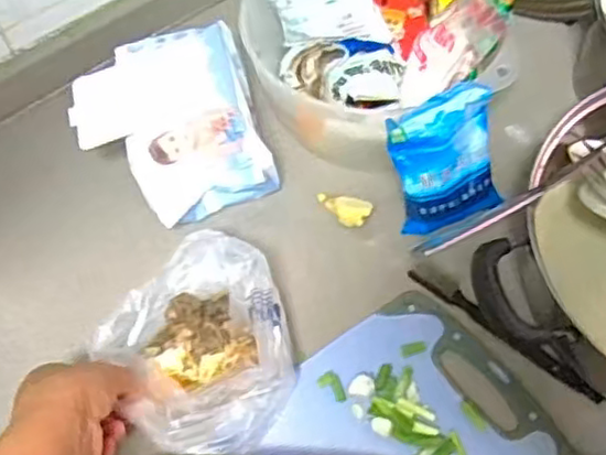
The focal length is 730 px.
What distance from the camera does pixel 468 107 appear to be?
1.944 ft

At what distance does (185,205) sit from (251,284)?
0.10m

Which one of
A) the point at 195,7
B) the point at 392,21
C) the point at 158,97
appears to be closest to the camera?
the point at 158,97

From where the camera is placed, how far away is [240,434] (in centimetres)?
54.4

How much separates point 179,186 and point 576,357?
0.35 meters

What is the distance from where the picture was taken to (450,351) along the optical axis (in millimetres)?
589

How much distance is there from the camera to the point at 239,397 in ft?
1.76

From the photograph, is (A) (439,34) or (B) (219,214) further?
(B) (219,214)

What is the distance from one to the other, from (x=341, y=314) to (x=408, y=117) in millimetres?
177

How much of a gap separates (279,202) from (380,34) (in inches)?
7.36

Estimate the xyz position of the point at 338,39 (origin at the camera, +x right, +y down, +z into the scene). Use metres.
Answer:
(0.035, -0.179, 0.698)

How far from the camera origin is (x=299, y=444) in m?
0.56

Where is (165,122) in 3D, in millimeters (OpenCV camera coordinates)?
(-113, -88, 642)

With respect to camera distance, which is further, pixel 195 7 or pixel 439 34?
pixel 195 7

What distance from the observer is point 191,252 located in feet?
2.07

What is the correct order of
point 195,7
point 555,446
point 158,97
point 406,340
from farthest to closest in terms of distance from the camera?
1. point 195,7
2. point 158,97
3. point 406,340
4. point 555,446

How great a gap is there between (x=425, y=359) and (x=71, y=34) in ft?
1.55

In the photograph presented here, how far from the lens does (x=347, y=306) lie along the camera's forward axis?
63.2cm

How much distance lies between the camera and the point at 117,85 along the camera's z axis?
66.8cm

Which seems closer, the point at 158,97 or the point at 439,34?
the point at 439,34

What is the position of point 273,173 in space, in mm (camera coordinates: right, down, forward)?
(-24, -48, 658)

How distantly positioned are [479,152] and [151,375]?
32.2cm

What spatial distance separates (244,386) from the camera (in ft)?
1.77
